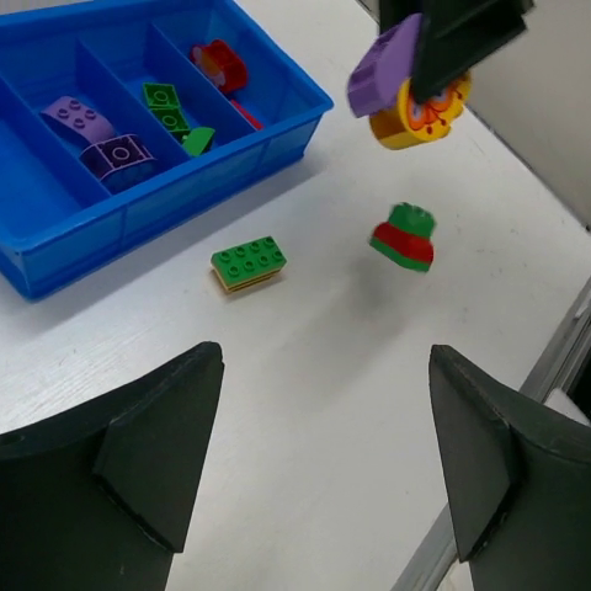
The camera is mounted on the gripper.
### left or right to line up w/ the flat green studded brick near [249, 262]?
left

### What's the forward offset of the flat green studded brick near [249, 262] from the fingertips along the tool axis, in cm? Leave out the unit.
22.5

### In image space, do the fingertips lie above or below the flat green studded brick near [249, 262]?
below

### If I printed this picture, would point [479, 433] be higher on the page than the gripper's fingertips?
no

